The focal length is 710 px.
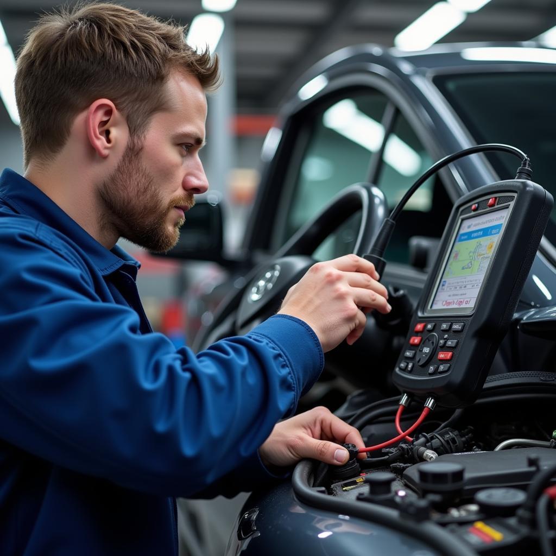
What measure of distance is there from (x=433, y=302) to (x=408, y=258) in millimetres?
686

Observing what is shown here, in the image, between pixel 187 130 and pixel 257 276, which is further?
pixel 257 276

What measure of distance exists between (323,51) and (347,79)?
9.62 m

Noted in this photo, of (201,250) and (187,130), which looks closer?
(187,130)

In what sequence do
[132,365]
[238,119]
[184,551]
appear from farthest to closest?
[238,119], [184,551], [132,365]

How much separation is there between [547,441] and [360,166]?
1.41 metres

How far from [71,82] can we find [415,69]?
927 mm

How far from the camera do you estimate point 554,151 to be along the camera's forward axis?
5.18 feet

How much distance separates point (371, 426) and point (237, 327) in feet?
1.29

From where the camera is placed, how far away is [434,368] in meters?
1.03

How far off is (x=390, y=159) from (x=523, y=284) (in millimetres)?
1039

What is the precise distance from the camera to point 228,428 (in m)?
0.83

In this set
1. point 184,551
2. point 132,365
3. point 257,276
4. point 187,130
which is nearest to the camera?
point 132,365

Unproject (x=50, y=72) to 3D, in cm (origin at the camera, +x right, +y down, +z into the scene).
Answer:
(-35, -32, 108)

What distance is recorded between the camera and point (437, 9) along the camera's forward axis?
929 cm

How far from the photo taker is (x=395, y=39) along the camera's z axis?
1072cm

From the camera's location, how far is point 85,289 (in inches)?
35.3

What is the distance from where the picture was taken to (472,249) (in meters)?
1.11

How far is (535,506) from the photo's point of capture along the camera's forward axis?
26.7 inches

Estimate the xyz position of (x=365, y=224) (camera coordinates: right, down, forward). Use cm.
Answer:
(16, -10, 128)

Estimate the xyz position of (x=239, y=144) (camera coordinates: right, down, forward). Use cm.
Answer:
(-79, -274, 1450)

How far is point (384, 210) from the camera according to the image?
4.29ft

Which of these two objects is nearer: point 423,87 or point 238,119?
point 423,87
